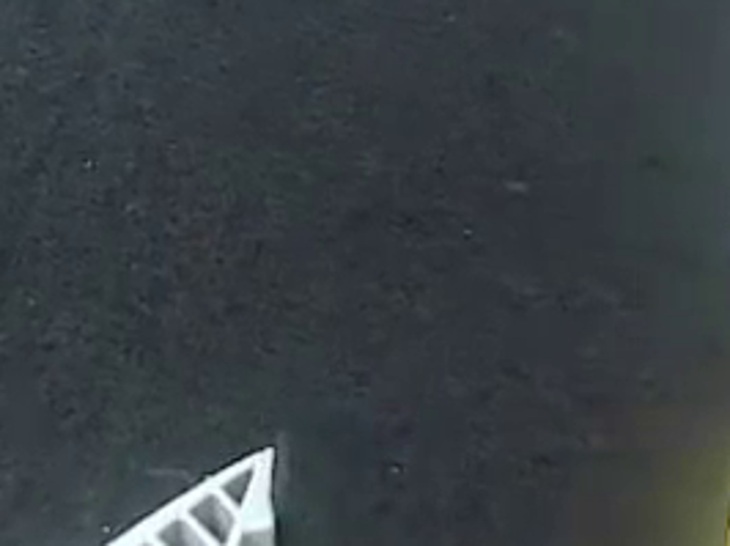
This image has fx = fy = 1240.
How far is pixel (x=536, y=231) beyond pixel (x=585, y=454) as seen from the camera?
About 35 millimeters.

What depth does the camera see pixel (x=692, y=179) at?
277 millimeters.

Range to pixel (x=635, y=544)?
217 millimeters, roughly.

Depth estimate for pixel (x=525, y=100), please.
It's roughly 290 millimeters from the lens.

